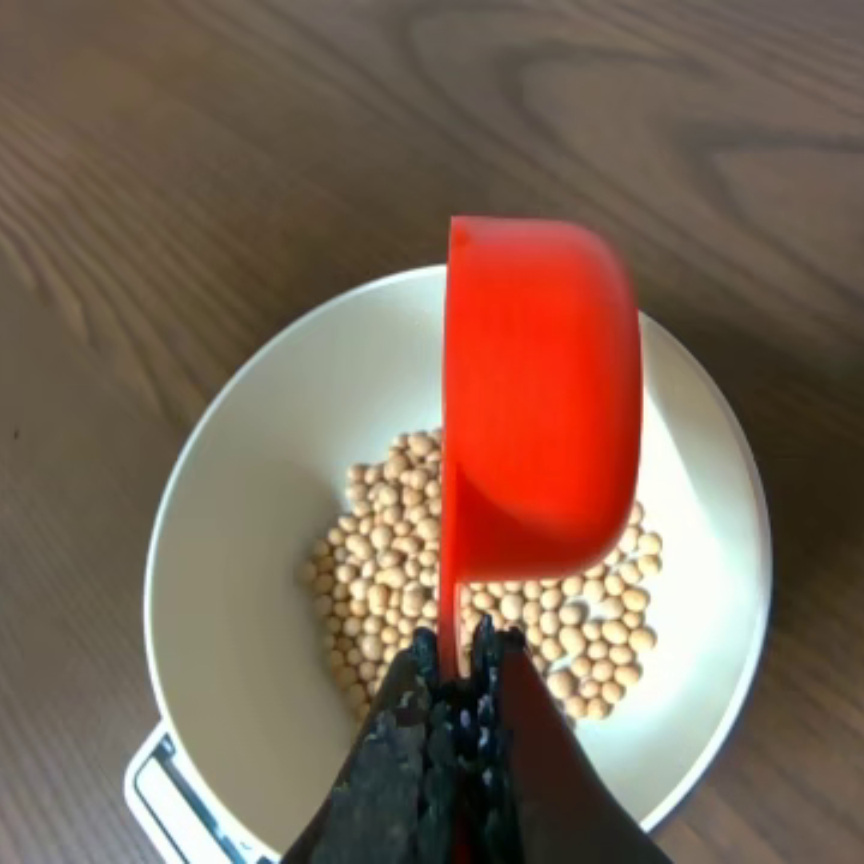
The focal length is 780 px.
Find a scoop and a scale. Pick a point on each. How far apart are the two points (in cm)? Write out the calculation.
Scoop: pixel (538, 363), depth ≈ 9.7 cm
Scale: pixel (176, 819), depth ≈ 28.1 cm
Offset across the image ≈ 18.5 cm
Depth offset = 28.1 − 9.7 = 18.4 cm
Straight-line distance = √(offset across the image² + depth offset²) = √(18.5² + 18.4²) = 26.1 cm
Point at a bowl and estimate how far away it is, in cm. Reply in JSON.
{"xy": [337, 387], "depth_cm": 26.0}
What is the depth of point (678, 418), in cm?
20.6
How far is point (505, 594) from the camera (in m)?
0.25
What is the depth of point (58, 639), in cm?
34.5
